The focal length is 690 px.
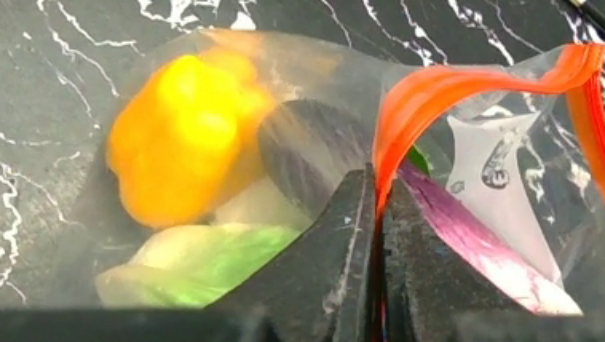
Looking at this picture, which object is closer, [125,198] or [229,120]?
[229,120]

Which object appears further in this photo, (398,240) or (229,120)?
(229,120)

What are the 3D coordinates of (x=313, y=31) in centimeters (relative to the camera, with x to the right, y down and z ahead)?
(0.8, -8.8, 43.0)

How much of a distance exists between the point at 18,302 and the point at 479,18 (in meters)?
0.337

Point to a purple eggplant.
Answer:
[489,258]

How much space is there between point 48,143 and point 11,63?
46 millimetres

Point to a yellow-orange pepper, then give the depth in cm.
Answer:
(185, 135), 30.9 cm

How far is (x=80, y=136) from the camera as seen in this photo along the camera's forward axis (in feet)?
1.210

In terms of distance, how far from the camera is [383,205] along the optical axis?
125 millimetres

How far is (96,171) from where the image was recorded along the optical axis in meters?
0.368

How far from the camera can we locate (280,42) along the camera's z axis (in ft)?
1.367

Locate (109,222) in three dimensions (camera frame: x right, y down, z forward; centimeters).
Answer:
(-9.5, 2.5, 36.5)

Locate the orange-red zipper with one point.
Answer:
[489,79]

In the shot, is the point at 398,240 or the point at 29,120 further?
the point at 29,120

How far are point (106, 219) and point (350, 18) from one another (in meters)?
0.194

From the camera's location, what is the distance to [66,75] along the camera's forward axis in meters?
0.373

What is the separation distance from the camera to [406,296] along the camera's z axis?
3.26 inches

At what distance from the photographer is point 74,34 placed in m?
0.379

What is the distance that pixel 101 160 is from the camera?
1.214ft

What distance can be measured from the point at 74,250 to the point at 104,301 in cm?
2.9

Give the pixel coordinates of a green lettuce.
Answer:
(200,267)
